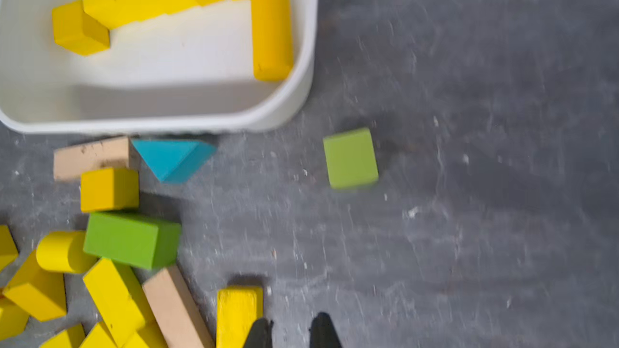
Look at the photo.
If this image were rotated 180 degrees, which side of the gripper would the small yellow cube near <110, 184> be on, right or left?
Right
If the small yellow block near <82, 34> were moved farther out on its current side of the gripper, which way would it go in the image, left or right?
Left
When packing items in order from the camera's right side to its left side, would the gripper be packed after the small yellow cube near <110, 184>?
No
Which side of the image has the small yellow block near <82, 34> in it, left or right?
Left
